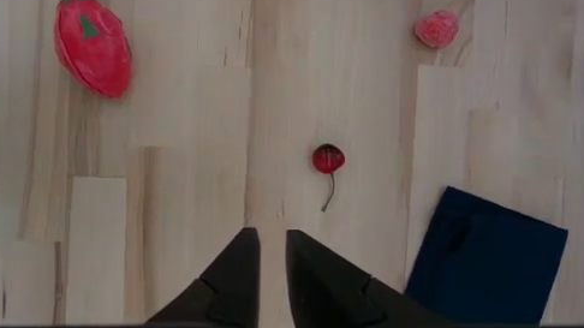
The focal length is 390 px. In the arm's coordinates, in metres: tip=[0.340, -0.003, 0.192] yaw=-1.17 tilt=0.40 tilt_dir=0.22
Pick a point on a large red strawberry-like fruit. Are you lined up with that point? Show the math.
Large red strawberry-like fruit: pixel (91, 45)
Spot straight below the gripper: (232, 217)
Offset right in the image ~ -0.096 m
Offset up in the image ~ 0.117 m
Image right, in the arm's axes = (cos(yaw), sin(yaw)) = (cos(-1.17), sin(-1.17)) = (0.390, -0.921)
Image up, in the arm's axes = (-sin(yaw), cos(yaw)) = (0.921, 0.390)
Move = offset right * image right + offset up * image up = -0.096 * (0.390, -0.921) + 0.117 * (0.921, 0.390) = (0.070, 0.134) m
Target = tip + move = (0.340, -0.003) + (0.070, 0.134) = (0.410, 0.131) m
Distance to move = sqrt(0.070**2 + 0.134**2) = 0.151 m
Lined up (within 0.02 m)? 0.151 >= 0.02, so no
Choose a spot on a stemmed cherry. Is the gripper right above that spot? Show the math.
Stemmed cherry: pixel (327, 159)
Spot straight below the gripper: (232, 217)
Offset right in the image ~ 0.072 m
Offset up in the image ~ 0.044 m
Image right, in the arm's axes = (cos(yaw), sin(yaw)) = (cos(-1.17), sin(-1.17)) = (0.390, -0.921)
Image up, in the arm's axes = (-sin(yaw), cos(yaw)) = (0.921, 0.390)
Move = offset right * image right + offset up * image up = 0.072 * (0.390, -0.921) + 0.044 * (0.921, 0.390) = (0.069, -0.049) m
Target = tip + move = (0.340, -0.003) + (0.069, -0.049) = (0.409, -0.052) m
Distance to move = sqrt(0.069**2 + (-0.049)**2) = 0.085 m
Lined up (within 0.02 m)? 0.085 >= 0.02, so no
